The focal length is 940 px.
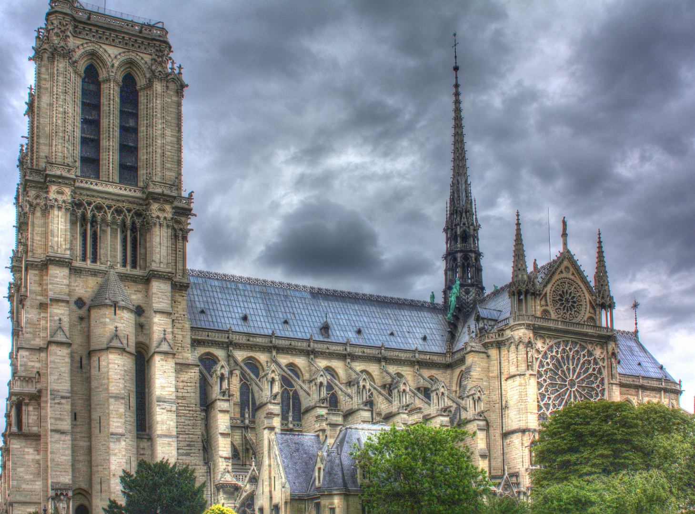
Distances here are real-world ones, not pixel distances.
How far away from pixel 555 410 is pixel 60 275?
38.3 meters

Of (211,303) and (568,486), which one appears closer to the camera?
(568,486)

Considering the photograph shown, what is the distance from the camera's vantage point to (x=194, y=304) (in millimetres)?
75938

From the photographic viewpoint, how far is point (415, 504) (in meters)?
51.5

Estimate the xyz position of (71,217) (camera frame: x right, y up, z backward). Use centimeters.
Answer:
(-1944, 280, -6619)

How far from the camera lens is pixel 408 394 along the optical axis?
239 feet

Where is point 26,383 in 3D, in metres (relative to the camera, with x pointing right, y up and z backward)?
(-21.05, -8.31, -61.66)

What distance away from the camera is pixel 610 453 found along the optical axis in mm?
63312

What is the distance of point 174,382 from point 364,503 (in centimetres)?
1823

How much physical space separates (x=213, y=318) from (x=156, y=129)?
1571 centimetres

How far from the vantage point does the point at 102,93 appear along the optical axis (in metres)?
71.9

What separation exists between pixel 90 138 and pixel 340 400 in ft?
90.4

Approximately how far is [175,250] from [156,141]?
857 centimetres

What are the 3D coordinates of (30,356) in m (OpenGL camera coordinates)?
(-21.10, -6.61, -62.44)

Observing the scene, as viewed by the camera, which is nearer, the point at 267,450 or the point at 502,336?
the point at 267,450

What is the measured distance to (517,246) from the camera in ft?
256

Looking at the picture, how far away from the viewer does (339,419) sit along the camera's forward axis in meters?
64.4

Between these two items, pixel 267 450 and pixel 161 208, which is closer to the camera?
pixel 267 450

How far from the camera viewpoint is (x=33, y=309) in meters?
63.0

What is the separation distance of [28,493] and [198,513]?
42.2ft

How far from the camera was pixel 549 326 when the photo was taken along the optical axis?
76.2 meters
